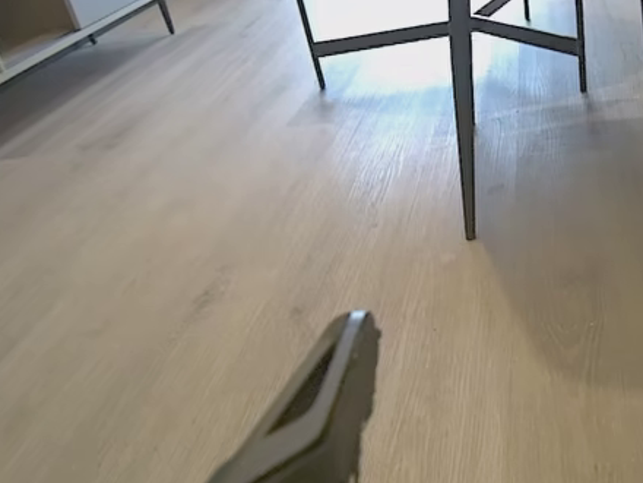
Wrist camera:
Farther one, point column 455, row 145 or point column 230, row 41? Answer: point column 230, row 41
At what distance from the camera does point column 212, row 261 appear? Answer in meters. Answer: around 1.29 m
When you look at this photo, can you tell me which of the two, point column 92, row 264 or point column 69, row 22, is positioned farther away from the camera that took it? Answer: point column 69, row 22
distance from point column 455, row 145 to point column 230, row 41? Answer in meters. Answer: around 1.48 m
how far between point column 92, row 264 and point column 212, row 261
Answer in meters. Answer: around 0.24 m
